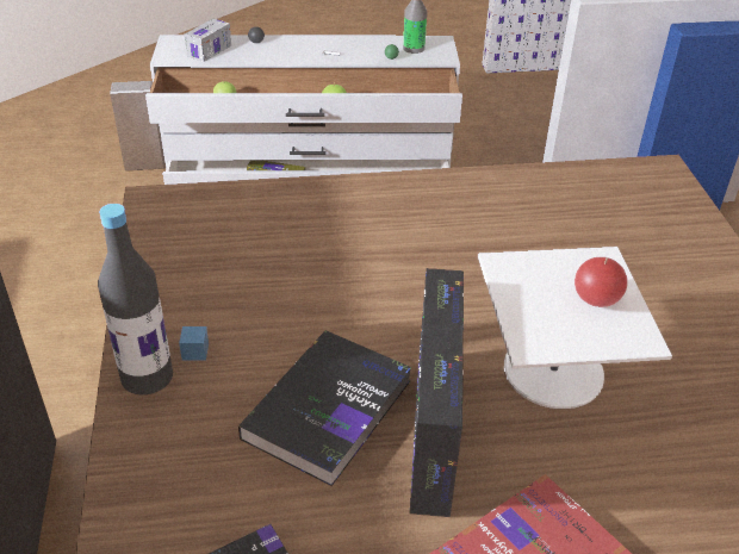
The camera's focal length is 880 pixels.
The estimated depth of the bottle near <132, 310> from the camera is 1.2 m.
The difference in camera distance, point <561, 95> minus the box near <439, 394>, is 1.5 m.
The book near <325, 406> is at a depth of 1.2 m.
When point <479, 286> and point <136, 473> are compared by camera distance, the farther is point <479, 286>.
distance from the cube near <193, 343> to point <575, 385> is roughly 0.6 m
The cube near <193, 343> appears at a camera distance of 1.3 m.
